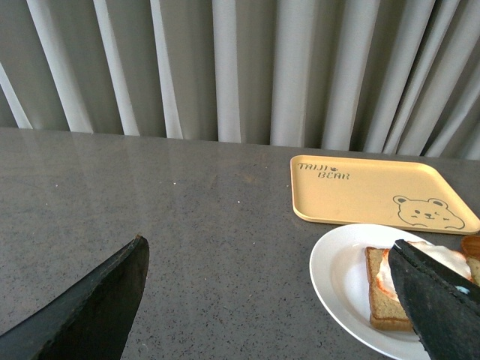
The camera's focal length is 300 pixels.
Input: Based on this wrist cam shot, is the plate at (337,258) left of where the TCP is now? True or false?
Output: False.
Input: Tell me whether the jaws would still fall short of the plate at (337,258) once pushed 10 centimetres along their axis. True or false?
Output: True.
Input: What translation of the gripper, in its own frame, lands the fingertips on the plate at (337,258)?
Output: 12.4 centimetres to the right, 21.9 centimetres down, 22.1 centimetres forward.
